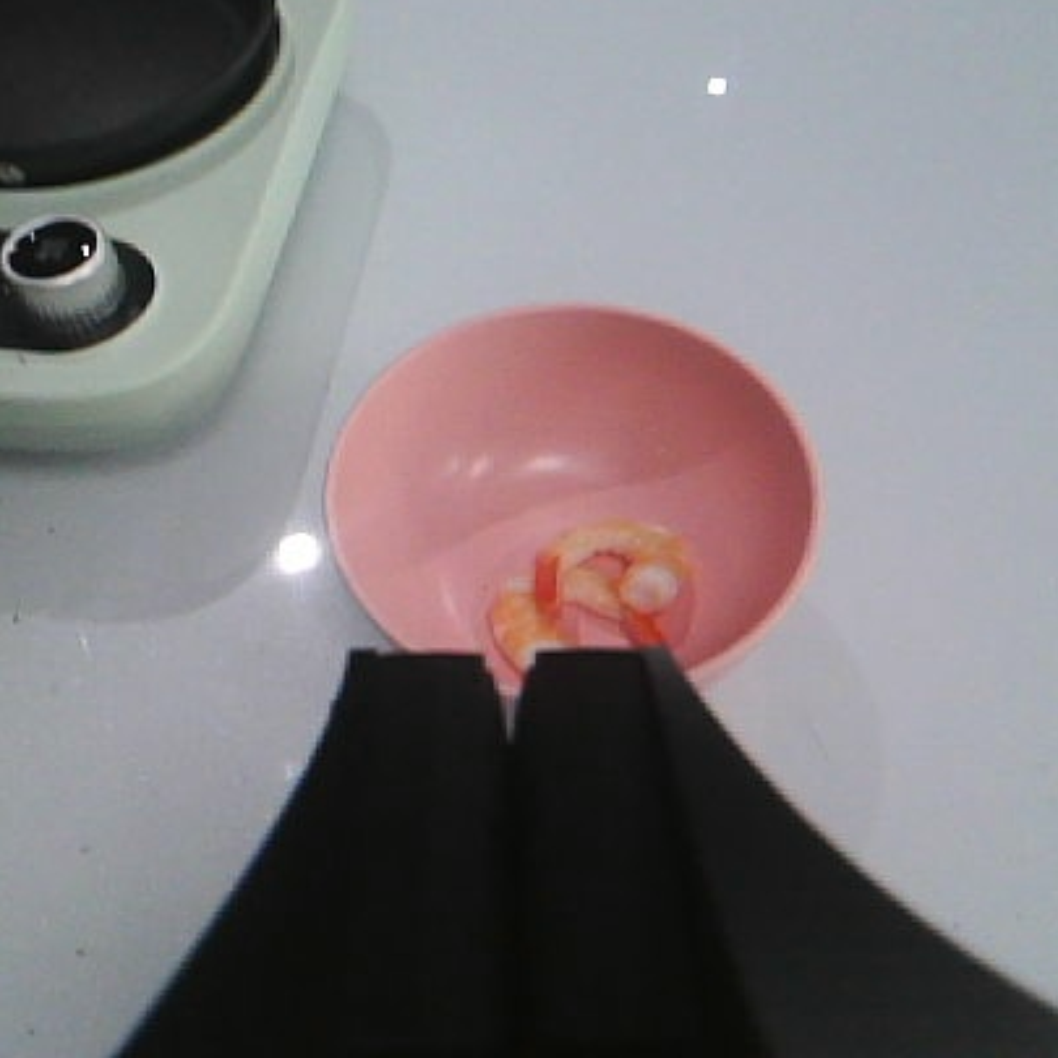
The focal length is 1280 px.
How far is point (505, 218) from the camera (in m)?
0.505
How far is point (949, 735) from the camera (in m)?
0.361
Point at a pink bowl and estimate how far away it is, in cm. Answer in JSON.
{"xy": [526, 424], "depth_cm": 39.9}
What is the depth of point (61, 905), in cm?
34.1
